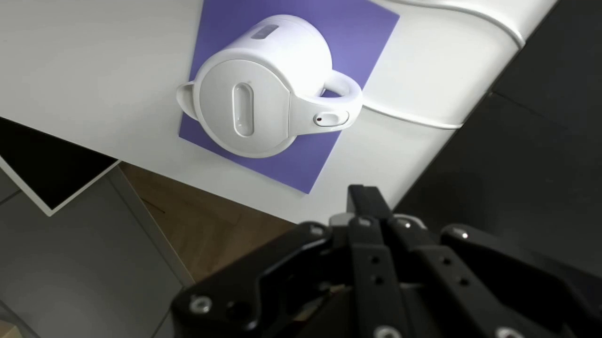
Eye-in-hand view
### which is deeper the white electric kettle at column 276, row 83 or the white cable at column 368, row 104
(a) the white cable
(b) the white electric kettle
(a) the white cable

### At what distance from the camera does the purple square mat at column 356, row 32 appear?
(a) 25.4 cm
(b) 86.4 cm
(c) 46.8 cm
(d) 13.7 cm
(c) 46.8 cm

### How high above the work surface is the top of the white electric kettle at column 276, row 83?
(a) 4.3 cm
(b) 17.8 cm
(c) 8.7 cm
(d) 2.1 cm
(b) 17.8 cm

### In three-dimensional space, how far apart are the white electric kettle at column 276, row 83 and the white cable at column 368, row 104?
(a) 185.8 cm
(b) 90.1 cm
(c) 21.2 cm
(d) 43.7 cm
(c) 21.2 cm

